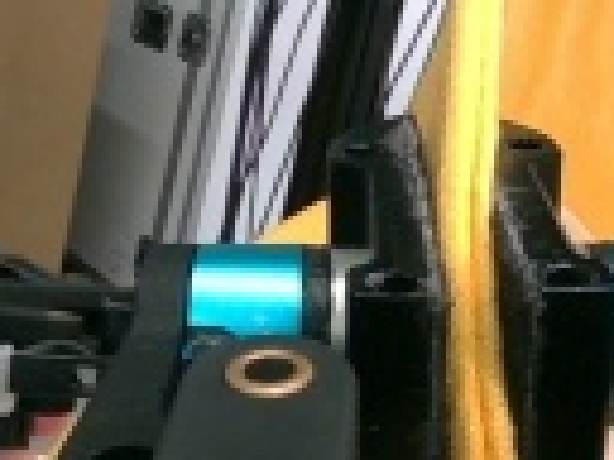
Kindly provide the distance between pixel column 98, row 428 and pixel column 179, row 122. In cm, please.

212.6 cm

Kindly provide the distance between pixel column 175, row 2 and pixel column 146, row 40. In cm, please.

12.4 cm

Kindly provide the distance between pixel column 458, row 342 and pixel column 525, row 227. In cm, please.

1.2 cm

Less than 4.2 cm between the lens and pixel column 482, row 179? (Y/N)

N

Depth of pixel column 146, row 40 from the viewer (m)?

2.252 m

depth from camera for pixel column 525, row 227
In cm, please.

8.9 cm

